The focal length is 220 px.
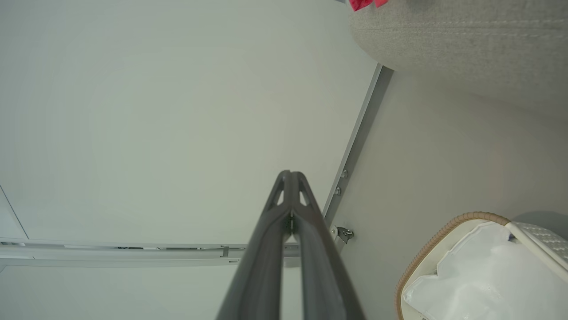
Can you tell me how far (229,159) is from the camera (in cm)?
80.6

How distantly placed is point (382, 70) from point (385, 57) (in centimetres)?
49.6

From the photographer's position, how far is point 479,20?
15.6cm

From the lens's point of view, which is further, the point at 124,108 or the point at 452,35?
the point at 124,108

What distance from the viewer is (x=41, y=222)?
78.0cm

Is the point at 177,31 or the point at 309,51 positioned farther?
the point at 309,51

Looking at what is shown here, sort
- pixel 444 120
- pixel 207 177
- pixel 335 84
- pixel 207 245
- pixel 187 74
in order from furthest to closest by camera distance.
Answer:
1. pixel 207 245
2. pixel 207 177
3. pixel 335 84
4. pixel 187 74
5. pixel 444 120

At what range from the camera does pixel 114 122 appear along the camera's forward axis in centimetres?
65.0

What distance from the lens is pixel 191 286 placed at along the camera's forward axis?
0.83m

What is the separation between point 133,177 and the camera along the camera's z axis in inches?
30.09

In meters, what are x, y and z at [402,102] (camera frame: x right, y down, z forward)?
(0.386, -0.243, 0.709)

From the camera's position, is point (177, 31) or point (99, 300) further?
point (99, 300)

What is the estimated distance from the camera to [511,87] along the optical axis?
180mm

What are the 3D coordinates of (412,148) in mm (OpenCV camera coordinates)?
(387, -84, 655)

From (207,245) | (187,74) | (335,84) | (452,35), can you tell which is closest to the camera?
(452,35)

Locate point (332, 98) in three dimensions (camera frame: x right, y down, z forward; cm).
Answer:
(16.5, -26.5, 74.8)

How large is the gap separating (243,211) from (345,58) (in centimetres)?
69.7

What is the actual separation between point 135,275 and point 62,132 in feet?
1.72

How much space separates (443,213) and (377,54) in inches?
16.85

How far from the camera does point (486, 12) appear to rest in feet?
0.49

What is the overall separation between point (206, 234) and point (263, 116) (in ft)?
1.95

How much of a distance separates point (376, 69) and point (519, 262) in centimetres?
63.1

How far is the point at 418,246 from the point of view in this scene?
0.61 metres
